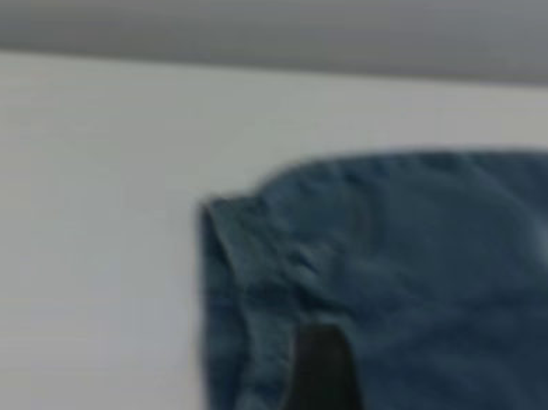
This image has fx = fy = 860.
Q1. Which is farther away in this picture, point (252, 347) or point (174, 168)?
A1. point (174, 168)

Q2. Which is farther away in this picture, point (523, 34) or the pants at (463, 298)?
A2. point (523, 34)

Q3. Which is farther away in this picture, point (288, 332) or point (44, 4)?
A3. point (44, 4)

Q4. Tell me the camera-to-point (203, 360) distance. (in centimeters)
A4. 51.4

